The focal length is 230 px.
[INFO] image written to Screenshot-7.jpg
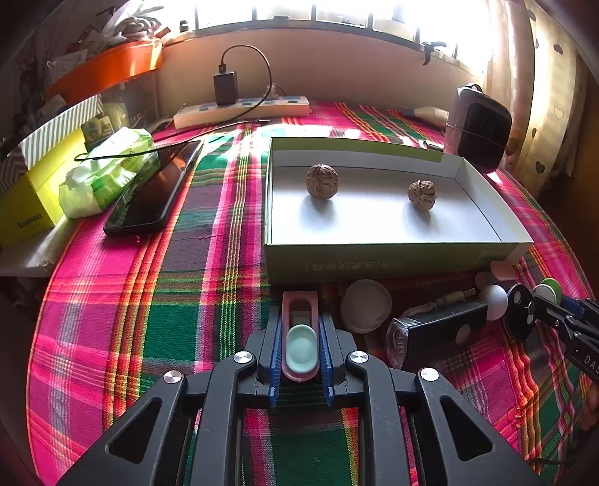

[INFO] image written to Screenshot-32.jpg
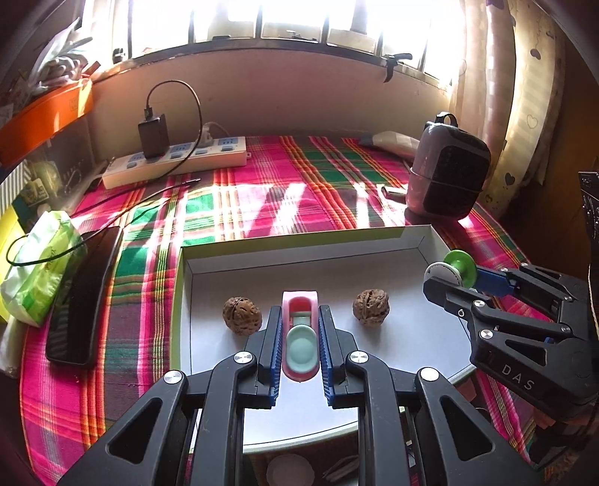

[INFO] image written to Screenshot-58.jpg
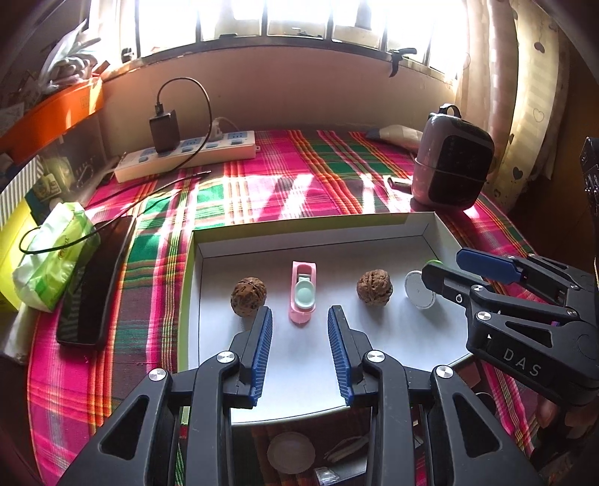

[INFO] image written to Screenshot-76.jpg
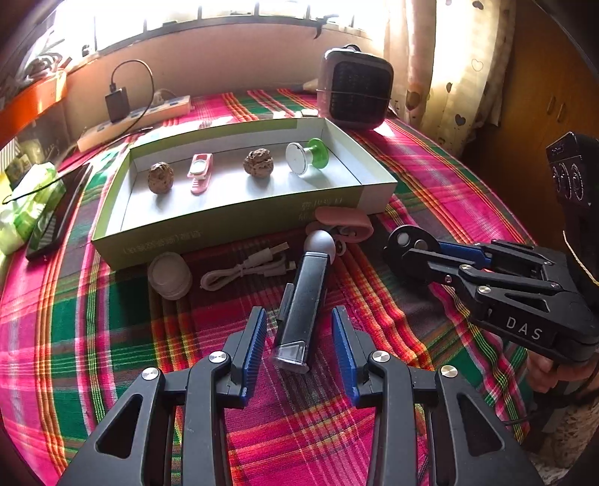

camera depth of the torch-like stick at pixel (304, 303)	11.6 centimetres.
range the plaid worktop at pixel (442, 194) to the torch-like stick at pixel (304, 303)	24.0 centimetres.
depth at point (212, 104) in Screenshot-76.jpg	37.8 centimetres.
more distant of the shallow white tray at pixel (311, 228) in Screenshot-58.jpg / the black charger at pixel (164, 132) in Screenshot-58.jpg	The black charger.
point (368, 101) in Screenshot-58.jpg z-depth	44.7 centimetres.
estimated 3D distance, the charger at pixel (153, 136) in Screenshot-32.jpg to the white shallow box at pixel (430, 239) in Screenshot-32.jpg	40.1 centimetres.
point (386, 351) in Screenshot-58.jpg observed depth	15.3 centimetres.
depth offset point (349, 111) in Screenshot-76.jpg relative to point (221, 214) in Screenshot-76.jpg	15.5 centimetres.
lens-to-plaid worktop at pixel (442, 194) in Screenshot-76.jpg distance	24.4 centimetres.
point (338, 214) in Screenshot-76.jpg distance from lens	16.1 centimetres.
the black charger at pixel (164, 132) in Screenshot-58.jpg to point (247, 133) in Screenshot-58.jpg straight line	14.4 centimetres.
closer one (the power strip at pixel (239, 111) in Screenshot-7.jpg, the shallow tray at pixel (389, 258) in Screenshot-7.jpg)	The shallow tray.
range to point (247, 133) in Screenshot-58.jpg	35.5 centimetres.
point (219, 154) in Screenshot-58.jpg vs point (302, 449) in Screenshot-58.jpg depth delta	22.3 centimetres.
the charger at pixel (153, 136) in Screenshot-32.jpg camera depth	26.8 centimetres.
